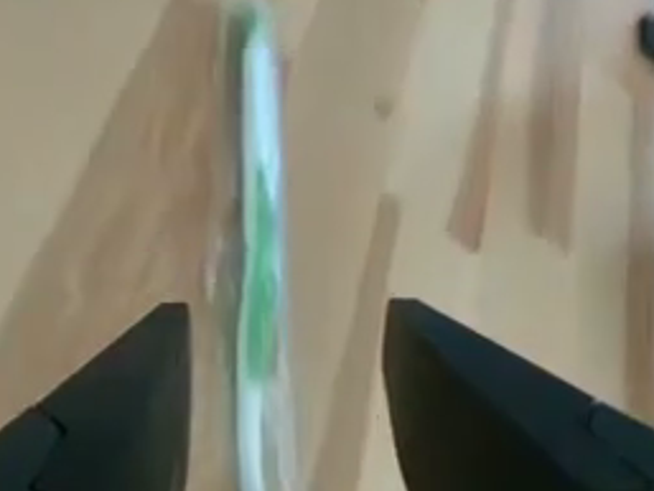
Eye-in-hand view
[request] Need to know the nearer one: the green wrapped toothbrush at [255, 235] or the spot at pixel [512, 115]. Answer in a sentence.
[reply] The closer one is the green wrapped toothbrush at [255, 235].
[request] From this vantage point, how far off is the spot at pixel [143, 347]? Tell me briefly.
[reply] Around 88 millimeters.
[request] Which sits closer to the camera, the spot at pixel [1, 207] or the spot at pixel [324, 214], in this frame? Tell me briefly.
[reply] Closer: the spot at pixel [1, 207]
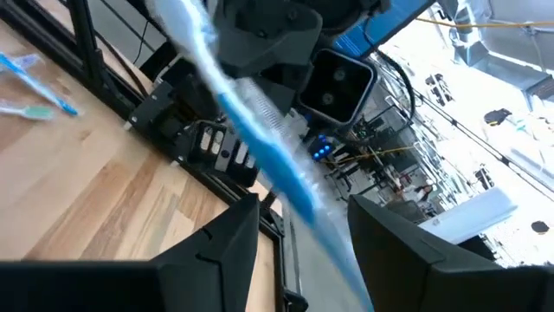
[request] Need to know the nearer one: the spot at pixel [309, 276] or the spot at pixel [490, 64]. Answer in a sentence.
[reply] The closer one is the spot at pixel [309, 276].
[request] From this vantage point, how far off is the spot at pixel [509, 242]? Tell me briefly.
[reply] Around 4206 millimeters.
[request] Which sits closer to the camera, the spot at pixel [24, 133] or the spot at pixel [22, 225], in this frame? Tell me briefly.
[reply] Closer: the spot at pixel [22, 225]
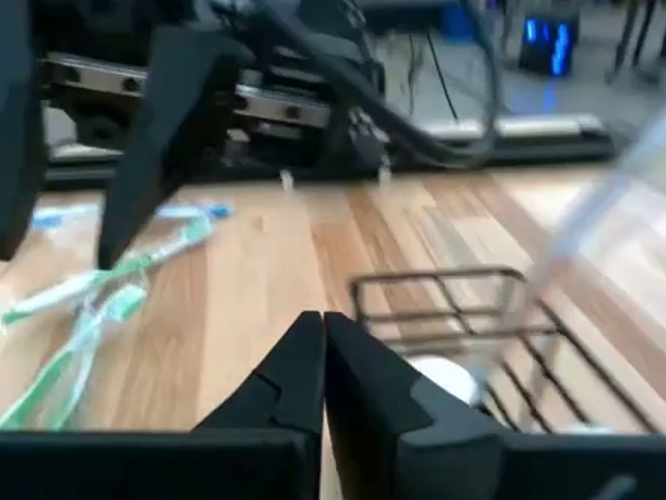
[request] Need to know the nearer one: the spot at pixel [170, 46] or the spot at pixel [639, 320]. Answer in a sentence.
[reply] The closer one is the spot at pixel [170, 46].
[request] From this vantage point, how far off is the spot at pixel [34, 49]? Tell me briefly.
[reply] Around 134 millimeters.
[request] Which sits closer to the camera, the spot at pixel [359, 368] or the spot at pixel [575, 361], in this frame? Tell me briefly.
[reply] Closer: the spot at pixel [359, 368]
